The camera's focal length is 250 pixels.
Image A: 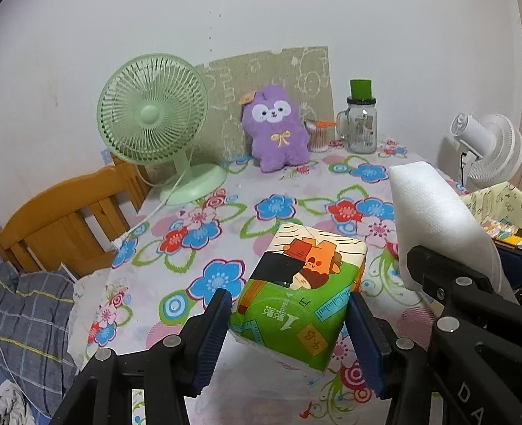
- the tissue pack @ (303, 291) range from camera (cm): 11.0
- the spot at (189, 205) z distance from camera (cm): 51.9
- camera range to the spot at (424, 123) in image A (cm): 67.7
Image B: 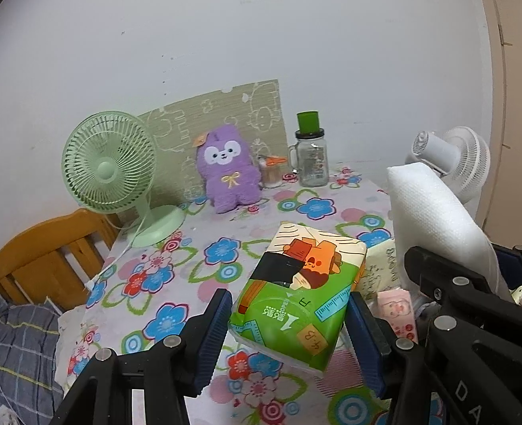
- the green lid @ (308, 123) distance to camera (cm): 55.1
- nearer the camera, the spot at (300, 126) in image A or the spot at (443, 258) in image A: spot at (443, 258) in image A
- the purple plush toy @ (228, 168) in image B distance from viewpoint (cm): 58.0
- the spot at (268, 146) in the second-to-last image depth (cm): 54.5
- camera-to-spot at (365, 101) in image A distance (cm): 49.7
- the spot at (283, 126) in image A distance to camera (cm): 53.9
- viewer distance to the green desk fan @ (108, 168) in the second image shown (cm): 40.6
